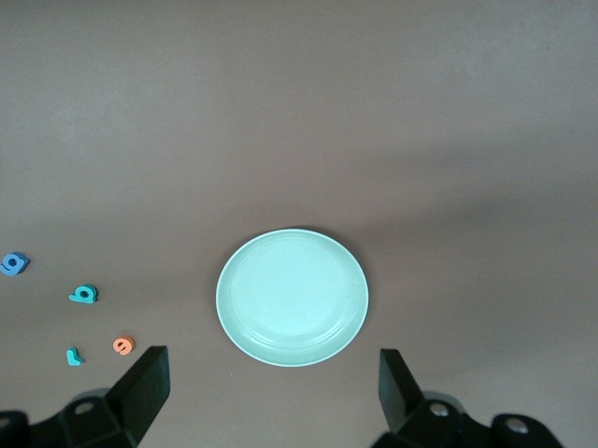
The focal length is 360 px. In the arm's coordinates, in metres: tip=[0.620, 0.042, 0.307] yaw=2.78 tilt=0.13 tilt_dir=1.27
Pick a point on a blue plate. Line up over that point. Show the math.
Blue plate: pixel (291, 291)
Spot straight below the gripper: (288, 212)
Gap right in the image ≈ 0.004 m
Gap up in the image ≈ -0.110 m
Image right, in the arm's axes = (cos(yaw), sin(yaw)) = (cos(2.78), sin(2.78)) = (-0.935, 0.354)
Image up, in the arm's axes = (-sin(yaw), cos(yaw)) = (-0.354, -0.935)
Move = gap right * image right + gap up * image up = 0.004 * (-0.935, 0.354) + (-0.110) * (-0.354, -0.935) = (0.035, 0.104) m
Target = tip + move = (0.620, 0.042) + (0.035, 0.104) = (0.655, 0.146) m
Length of the move = sqrt(0.035^2 + 0.104^2) = 0.110 m
Lined up to begin with (within 0.02 m)? 0.110 >= 0.02, so no
